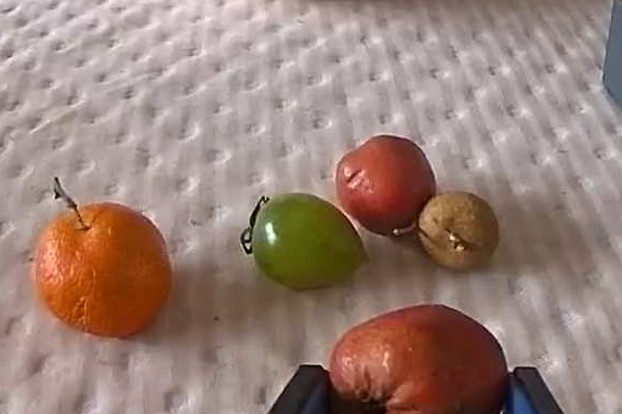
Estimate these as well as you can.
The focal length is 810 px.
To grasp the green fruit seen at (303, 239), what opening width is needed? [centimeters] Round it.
Approximately 3 centimeters.
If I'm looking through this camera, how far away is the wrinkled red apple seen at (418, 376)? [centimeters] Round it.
14 centimeters or so.
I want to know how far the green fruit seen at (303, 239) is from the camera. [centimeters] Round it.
22 centimeters from the camera.
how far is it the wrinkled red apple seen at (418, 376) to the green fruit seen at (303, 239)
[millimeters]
About 96 millimeters.
